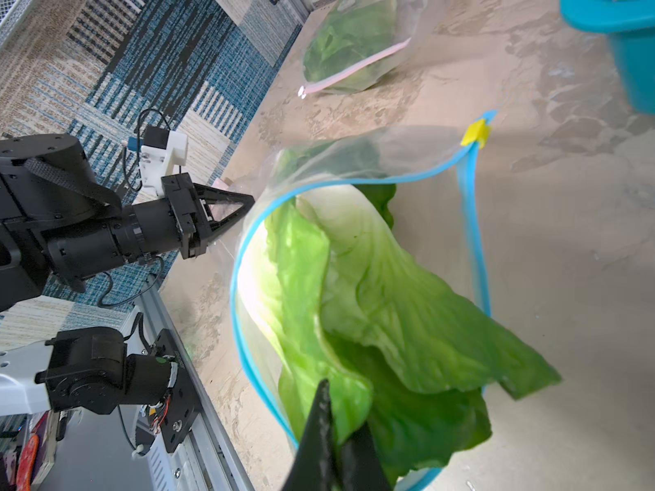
<question>The point at (651,289): more than 70 mm from the lens or not?</question>
<answer>Yes.</answer>
<question>Compared with the point at (306,123), is the point at (608,114) farther from the camera?</question>
<answer>No.</answer>
<question>Find the distance between the point at (626,192) and the camera. Measure in mm. Number only.</question>
<answer>184</answer>
<question>how far away is the point at (57,185) from the camera in this shot
Measure in mm. Number only.</question>
<answer>240</answer>
<question>What's the camera's distance to the point at (143,369)? Measure in mm. Number only.</question>
<answer>402</answer>
<question>Tell me the distance between the camera and the point at (633,210). Measure in mm. Number only.</question>
<answer>179</answer>
<question>I need the actual distance from the point at (626,192) to the point at (306,123), not the on-screen one. Measure in mm. Number only.</question>
<answer>424</answer>
